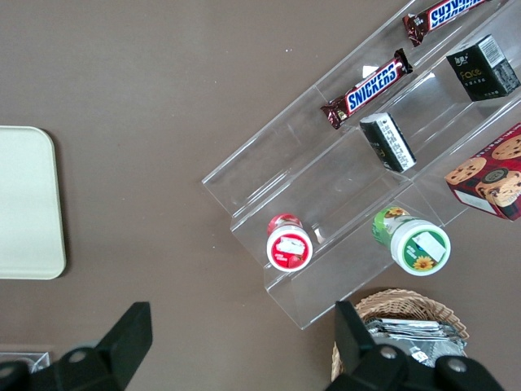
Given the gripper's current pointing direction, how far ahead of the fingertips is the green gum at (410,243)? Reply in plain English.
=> Estimated 15.7 cm.
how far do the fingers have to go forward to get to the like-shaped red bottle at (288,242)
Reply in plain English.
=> 21.8 cm in the pointing direction.
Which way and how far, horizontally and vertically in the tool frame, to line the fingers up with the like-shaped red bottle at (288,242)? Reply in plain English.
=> Move 3.7 cm to the right and 3.0 cm down.
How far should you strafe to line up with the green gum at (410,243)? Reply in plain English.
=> Maybe 15.5 cm to the right.
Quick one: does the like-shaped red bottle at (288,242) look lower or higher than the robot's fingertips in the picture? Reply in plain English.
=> The like-shaped red bottle at (288,242) is higher in the picture.
